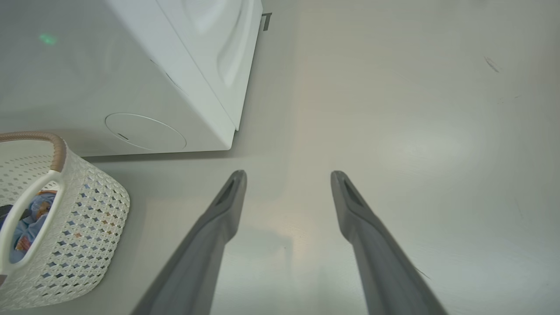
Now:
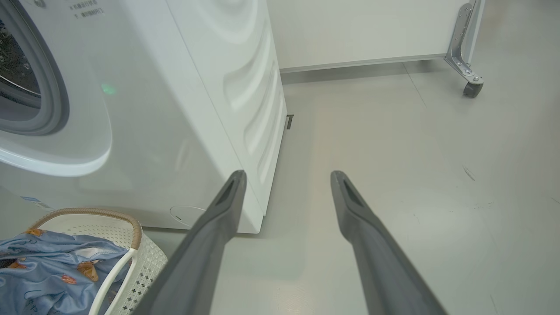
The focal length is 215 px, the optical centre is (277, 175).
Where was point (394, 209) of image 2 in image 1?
[397, 111]
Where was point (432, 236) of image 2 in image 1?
[442, 137]
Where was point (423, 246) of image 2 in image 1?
[431, 150]
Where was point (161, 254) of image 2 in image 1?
[111, 182]
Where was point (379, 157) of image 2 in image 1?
[379, 52]
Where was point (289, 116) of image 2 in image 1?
[266, 15]
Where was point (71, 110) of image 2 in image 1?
out of view
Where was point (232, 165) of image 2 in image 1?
[163, 32]
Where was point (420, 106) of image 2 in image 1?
out of view
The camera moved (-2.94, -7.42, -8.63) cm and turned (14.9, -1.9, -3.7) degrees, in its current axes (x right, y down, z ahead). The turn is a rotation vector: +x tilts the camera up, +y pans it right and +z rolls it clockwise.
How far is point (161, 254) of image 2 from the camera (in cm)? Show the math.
In image 1: (111, 182)
Lens distortion: small
Without the rotation = (111, 182) rotated by (-14.9, 1.9, 3.7) degrees = (114, 228)
Disparity in x = 114 - 161 = -47 px
Pixels from centre = 114 - 277 = -163 px
Depth = (focal length * move right - pixels from centre * move ahead) / disparity = (215 * (-2.94) - (-163) * (-8.63)) / (-47) = (-632.1 - 1406.69) / (-47) = -2038.79 / (-47) = 43.4 cm
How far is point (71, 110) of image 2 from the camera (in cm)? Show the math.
In image 1: out of view, so can't triangulate
Depth by eye: about 27.6 cm
